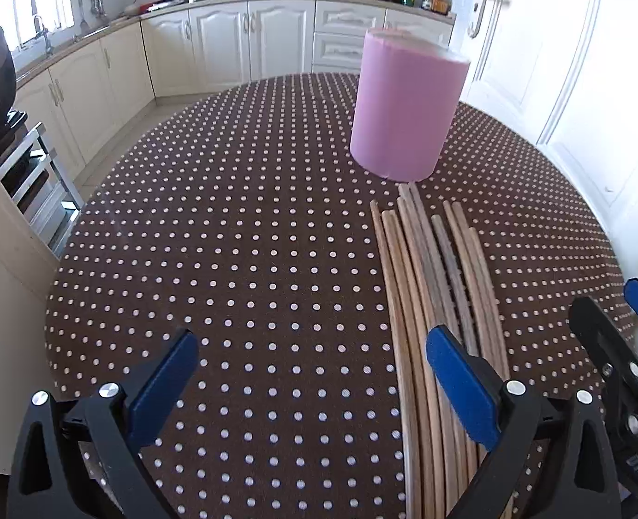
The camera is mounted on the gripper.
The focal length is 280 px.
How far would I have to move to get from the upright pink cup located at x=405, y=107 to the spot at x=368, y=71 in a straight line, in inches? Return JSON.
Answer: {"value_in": 1.4}
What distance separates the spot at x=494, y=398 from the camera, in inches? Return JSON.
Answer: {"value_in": 2.5}
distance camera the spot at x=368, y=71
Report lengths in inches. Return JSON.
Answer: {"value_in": 6.4}
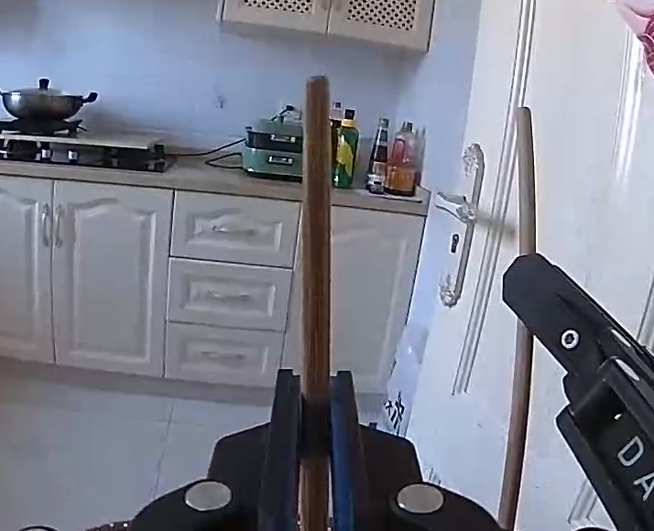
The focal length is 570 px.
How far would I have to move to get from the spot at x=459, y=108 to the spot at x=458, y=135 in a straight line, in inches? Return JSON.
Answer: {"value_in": 3.2}
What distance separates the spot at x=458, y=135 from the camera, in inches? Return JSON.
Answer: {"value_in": 63.7}
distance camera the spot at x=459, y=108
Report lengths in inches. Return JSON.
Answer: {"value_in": 63.6}
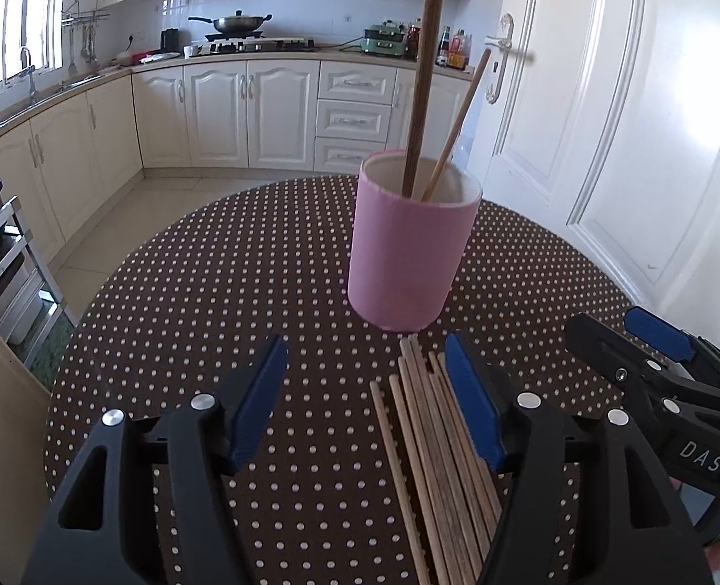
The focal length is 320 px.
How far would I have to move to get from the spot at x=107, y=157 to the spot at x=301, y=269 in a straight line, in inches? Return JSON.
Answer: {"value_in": 71.6}
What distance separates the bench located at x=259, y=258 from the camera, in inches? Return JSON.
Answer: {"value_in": 11.1}
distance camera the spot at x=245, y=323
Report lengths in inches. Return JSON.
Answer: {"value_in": 9.0}
